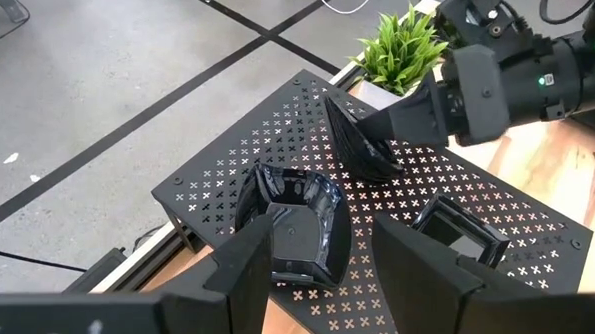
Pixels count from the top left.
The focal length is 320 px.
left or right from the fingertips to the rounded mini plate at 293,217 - Left
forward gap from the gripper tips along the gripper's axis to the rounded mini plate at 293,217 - 13.5cm
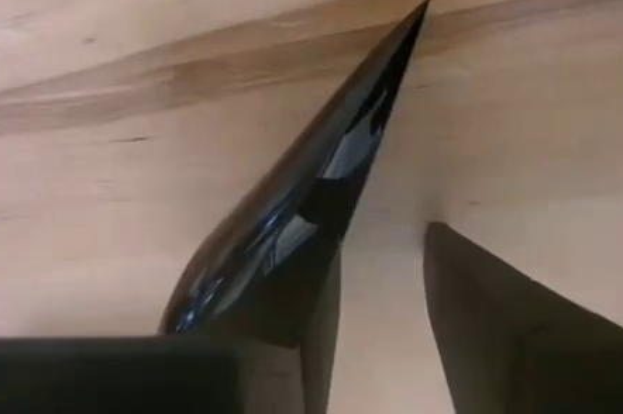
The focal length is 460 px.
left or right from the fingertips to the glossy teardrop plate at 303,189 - Left
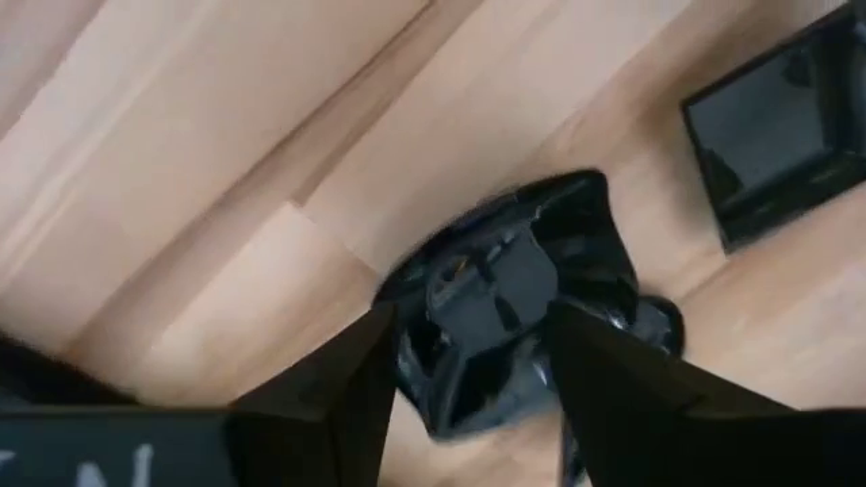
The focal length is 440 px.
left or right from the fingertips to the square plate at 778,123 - Right
